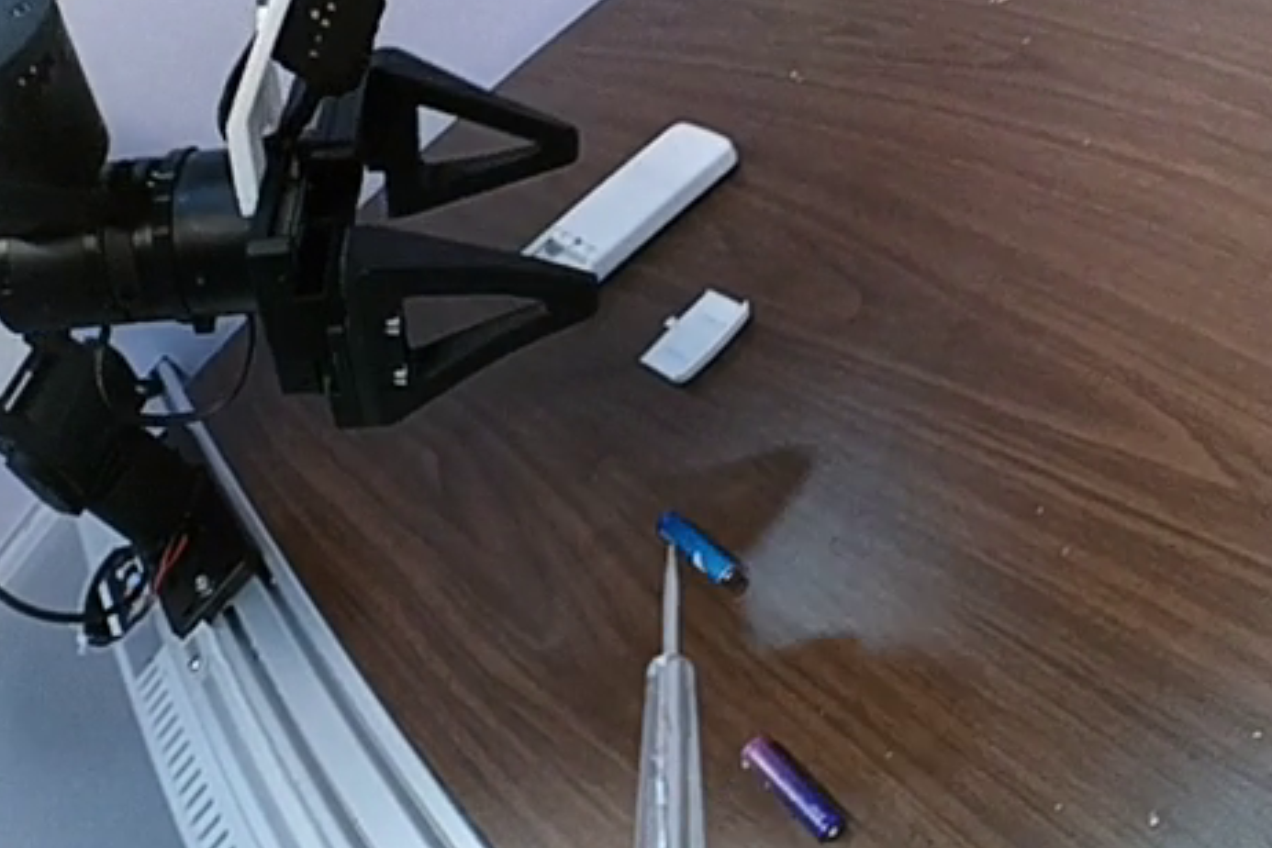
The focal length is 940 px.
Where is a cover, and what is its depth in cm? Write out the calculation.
Pixel: (695, 334)
Endpoints: (659, 371), (731, 299)
Size in pixels = √((731 − 659)² + (371 − 299)²) = 102 px
Real size ≈ 4.9 cm
Depth = focal length × real size / size in pixels = 940 × 4.9 / 102 = 45.2 cm
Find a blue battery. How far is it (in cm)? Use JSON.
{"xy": [695, 552], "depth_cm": 36.1}
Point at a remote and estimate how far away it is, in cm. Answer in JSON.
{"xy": [637, 191], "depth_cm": 49.7}
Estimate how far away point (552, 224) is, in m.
0.54
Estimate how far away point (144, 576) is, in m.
0.52
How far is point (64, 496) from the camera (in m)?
0.45
